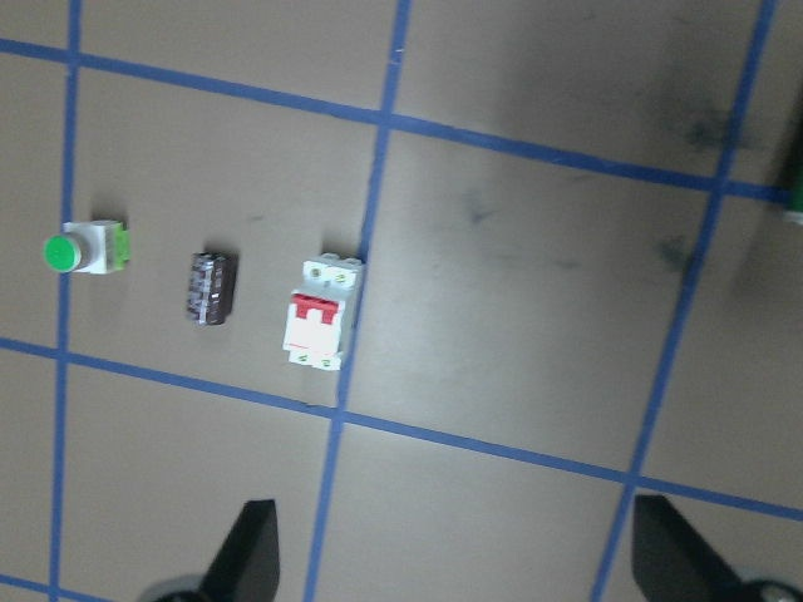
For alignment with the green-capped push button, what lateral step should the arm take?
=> Close to 26.2 cm left.
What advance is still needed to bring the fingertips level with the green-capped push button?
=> 27.1 cm.
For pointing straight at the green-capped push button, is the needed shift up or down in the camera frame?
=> Up, toward the green-capped push button.
